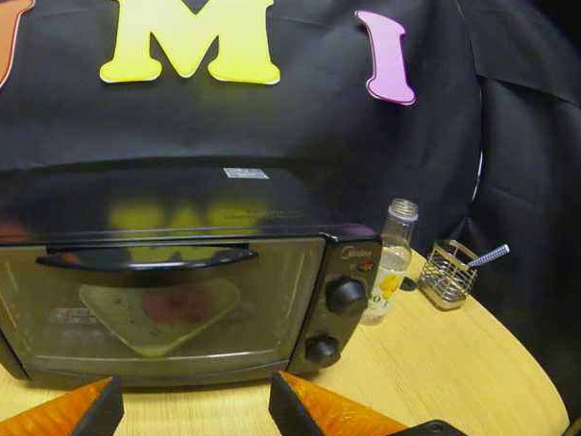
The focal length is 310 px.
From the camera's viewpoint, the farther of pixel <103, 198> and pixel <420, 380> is pixel <420, 380>.
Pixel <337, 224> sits 226 mm from the camera.
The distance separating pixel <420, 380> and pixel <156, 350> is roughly 302 mm.
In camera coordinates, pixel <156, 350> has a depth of 205 mm.
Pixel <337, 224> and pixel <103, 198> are 190 mm apart.
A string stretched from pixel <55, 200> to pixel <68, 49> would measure 409 mm.
